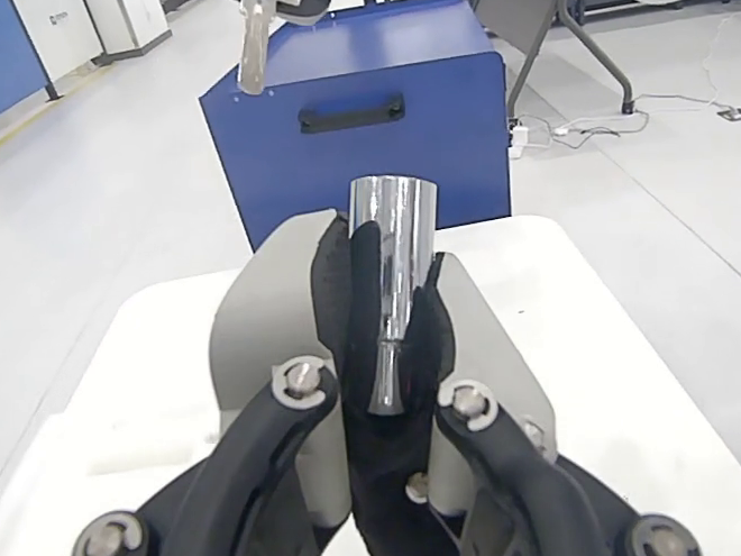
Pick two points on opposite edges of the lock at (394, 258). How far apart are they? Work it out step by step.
Actual size ≈ 5.1 cm
Endpoints: (394, 175), (394, 412)
Size in the image = 412 - 175 = 237 px
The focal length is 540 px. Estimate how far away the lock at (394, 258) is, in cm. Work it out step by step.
Depth = focal length * actual size / size in the image = 540 * 5.1 / 237 = 11.6 cm
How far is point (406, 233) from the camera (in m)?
0.116
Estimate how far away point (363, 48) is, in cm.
83.8
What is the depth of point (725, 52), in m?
3.164
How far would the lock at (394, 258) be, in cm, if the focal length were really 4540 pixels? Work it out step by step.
Depth = focal length * actual size / size in the image = 4540 * 5.1 / 237 = 97.7 cm
